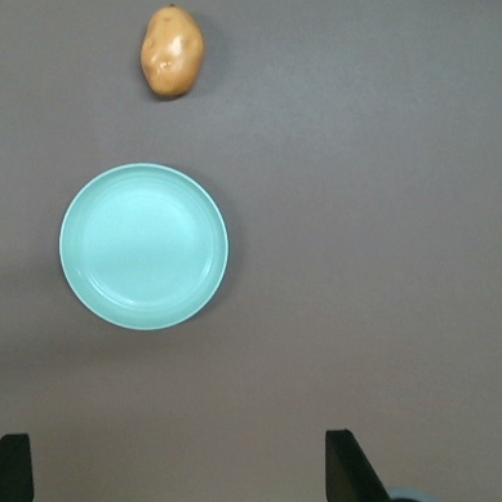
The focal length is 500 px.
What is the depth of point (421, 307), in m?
0.632
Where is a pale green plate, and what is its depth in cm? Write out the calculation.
Position in the image: (142, 245)
Endpoints: (60, 246), (229, 246)
Size in pixels = 229 - 60 = 169 px
Physical size ≈ 19.9 cm
Depth = focal length * physical size / size in pixels = 500 * 19.9 / 169 = 58.9 cm
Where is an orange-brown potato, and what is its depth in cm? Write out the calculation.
Position in the image: (173, 50)
Endpoints: (161, 96), (182, 9)
Size in pixels = sqrt((182 - 161)^2 + (96 - 9)^2) = 89 px
Physical size ≈ 9.1 cm
Depth = focal length * physical size / size in pixels = 500 * 9.1 / 89 = 51.1 cm
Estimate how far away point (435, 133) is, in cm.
59.4
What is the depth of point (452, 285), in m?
0.628
